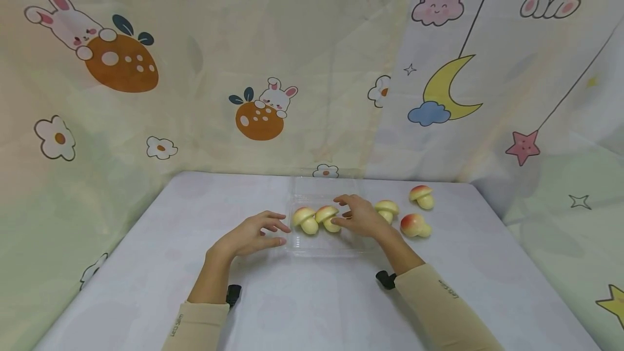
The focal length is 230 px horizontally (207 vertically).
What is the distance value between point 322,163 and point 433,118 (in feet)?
1.135

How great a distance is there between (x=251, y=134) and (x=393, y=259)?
0.502 m

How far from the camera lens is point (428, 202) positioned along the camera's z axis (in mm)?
653

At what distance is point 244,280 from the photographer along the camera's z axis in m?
0.491

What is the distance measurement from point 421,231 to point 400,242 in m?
0.160

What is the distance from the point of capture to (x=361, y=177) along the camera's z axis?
786 millimetres

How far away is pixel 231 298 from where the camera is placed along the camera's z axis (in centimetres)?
43.5

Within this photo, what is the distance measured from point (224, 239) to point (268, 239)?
0.086 meters

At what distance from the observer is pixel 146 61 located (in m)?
0.504

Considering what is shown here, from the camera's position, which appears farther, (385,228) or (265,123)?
(265,123)

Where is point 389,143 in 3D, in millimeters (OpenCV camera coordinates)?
(240, -107, 687)

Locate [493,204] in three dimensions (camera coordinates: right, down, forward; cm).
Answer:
(54.4, 9.8, 67.7)

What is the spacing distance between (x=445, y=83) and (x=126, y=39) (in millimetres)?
714

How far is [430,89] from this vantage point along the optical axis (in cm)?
56.5

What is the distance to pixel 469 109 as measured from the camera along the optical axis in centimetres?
59.6

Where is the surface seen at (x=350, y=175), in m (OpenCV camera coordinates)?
(0.139, 0.000, 0.784)

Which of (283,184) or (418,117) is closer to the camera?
(418,117)

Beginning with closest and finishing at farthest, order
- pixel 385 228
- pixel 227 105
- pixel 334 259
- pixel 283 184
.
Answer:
pixel 385 228 → pixel 334 259 → pixel 227 105 → pixel 283 184

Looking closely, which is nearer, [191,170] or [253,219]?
[253,219]

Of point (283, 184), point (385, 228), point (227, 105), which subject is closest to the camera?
point (385, 228)

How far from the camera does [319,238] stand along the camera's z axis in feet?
1.894

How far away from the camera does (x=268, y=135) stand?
65.6 centimetres

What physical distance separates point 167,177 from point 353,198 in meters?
0.600
